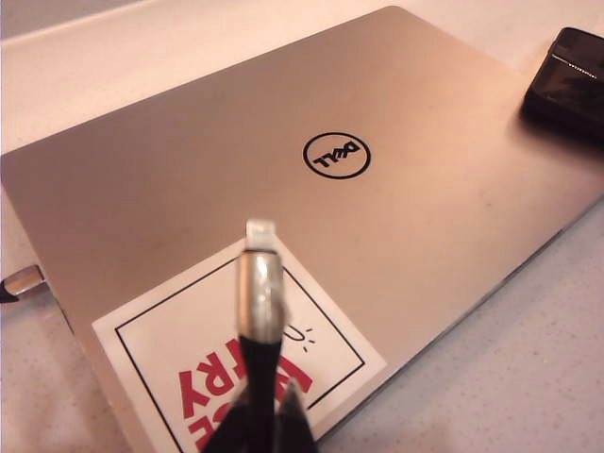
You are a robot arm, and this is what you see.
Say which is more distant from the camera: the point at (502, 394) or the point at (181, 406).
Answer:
the point at (502, 394)
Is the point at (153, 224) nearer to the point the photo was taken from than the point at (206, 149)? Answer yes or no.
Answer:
yes
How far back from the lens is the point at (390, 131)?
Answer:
26.8 centimeters
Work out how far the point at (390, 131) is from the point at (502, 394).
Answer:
15.8 centimeters
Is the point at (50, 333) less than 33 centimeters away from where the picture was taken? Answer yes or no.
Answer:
yes
